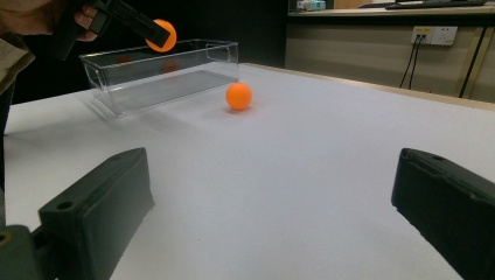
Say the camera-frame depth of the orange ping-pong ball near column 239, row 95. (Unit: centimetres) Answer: 37.1 centimetres, roughly.
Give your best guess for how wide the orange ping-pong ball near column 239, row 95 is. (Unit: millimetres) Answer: It's about 40 millimetres across.
